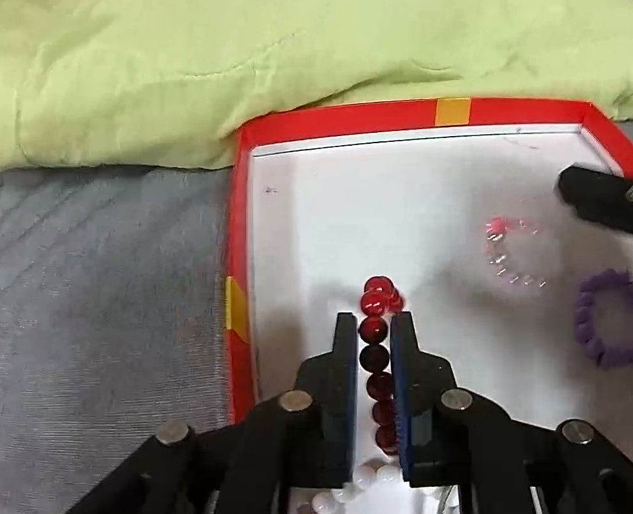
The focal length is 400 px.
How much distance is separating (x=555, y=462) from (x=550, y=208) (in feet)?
0.62

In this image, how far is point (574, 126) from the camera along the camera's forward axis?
24.6 cm

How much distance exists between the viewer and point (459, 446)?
2.62 inches

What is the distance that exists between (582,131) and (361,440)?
10.78 inches

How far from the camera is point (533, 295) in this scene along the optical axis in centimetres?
17.4

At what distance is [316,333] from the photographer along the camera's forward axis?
0.18m

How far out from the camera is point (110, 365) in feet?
0.57

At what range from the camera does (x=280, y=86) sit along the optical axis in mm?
210

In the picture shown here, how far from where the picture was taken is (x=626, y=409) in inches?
5.19

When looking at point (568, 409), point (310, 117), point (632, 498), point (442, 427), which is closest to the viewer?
point (632, 498)

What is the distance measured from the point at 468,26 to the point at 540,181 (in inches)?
5.41

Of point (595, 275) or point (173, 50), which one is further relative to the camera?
point (173, 50)

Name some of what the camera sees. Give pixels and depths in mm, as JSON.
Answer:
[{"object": "shallow red box", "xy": [614, 131], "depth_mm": 216}, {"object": "grey sheet", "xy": [66, 296], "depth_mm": 198}, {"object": "folded light green blanket", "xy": [239, 51], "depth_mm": 194}]

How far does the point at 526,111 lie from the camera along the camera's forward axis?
0.24 metres

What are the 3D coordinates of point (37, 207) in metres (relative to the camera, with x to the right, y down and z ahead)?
(-0.208, -0.030, 0.238)

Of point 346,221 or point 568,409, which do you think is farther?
point 346,221

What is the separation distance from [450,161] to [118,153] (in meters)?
0.21

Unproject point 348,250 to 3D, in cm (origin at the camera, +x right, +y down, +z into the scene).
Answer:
(1.6, -0.3, 20.1)
